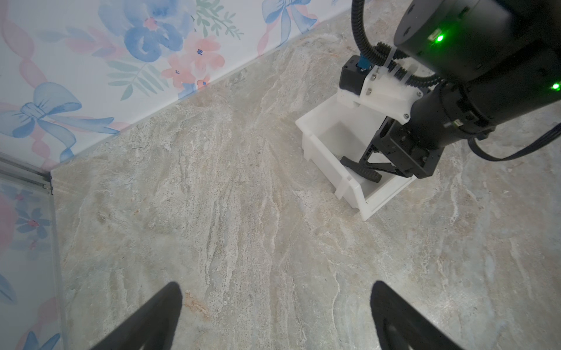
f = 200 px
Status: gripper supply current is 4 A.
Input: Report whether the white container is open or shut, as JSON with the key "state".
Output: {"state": "open"}
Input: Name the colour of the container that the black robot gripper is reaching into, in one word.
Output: White
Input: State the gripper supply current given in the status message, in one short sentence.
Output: The gripper supply current is 4 A.
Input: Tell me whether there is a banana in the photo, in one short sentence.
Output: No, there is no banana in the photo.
Input: The bin near [321, 152] is less than 0.2 meters from camera, true? Yes or no?
Output: No.
